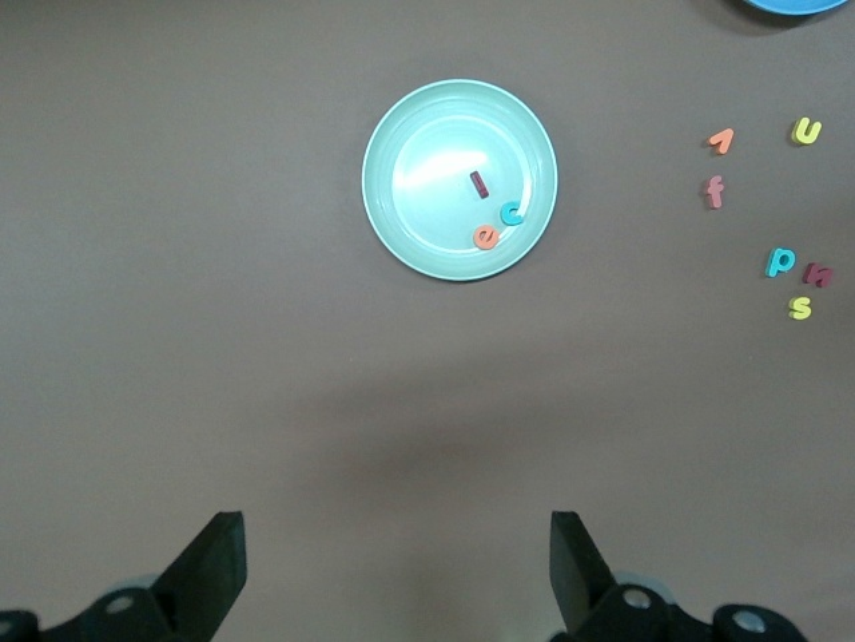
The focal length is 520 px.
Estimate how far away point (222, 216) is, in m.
0.546
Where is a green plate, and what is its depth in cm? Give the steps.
Pixel: (416, 201)
Opposite edges: (459, 79), (459, 281)
Apparent size = 281 - 79 = 202 px
True size ≈ 20.0 cm
Depth = focal length × true size / apparent size = 520 × 20.0 / 202 = 51.5 cm
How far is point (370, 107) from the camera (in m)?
0.533
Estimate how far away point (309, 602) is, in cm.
61.1
